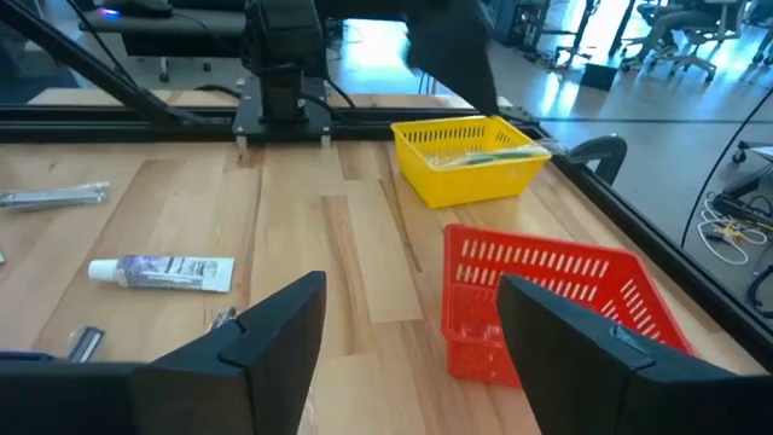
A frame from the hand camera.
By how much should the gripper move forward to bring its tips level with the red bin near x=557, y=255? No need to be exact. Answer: 0.19 m.
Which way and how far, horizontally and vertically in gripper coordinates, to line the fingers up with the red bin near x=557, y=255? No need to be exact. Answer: Right 0.13 m; down 0.08 m.
